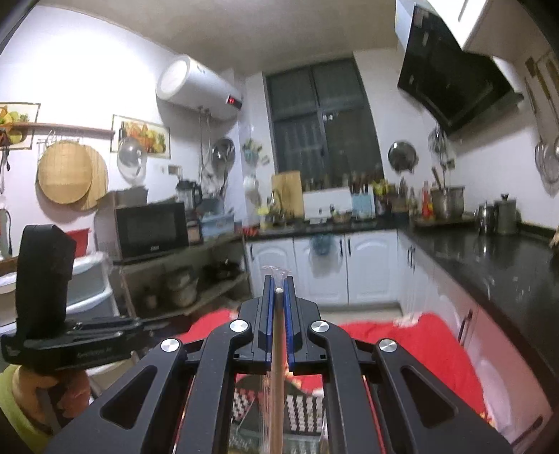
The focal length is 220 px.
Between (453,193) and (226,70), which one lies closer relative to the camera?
(453,193)

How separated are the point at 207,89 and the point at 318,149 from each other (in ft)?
4.348

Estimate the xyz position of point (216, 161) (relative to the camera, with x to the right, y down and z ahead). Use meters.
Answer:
(-0.631, -0.661, 2.083)

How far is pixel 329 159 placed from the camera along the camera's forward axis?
2.231 m

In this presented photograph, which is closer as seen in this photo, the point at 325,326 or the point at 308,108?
the point at 325,326

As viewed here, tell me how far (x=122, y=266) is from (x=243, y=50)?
7.678ft

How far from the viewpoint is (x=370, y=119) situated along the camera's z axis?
6.529 ft

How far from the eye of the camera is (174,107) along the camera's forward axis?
1.592m

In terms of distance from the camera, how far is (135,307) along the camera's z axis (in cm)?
109.0

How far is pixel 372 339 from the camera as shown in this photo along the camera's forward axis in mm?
483

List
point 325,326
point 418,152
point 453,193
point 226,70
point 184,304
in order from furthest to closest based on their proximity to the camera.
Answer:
point 226,70 → point 418,152 → point 184,304 → point 453,193 → point 325,326

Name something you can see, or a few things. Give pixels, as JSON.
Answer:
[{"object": "window", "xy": [323, 122]}]

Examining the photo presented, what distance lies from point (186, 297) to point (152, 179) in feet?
2.949

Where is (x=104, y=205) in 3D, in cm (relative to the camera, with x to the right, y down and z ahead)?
(-93.3, -11.8, 90.0)

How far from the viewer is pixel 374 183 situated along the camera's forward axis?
1.932 m

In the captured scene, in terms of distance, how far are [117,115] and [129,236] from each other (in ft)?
3.094

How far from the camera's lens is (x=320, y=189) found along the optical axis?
218.6 cm

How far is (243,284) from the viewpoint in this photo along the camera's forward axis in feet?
6.158
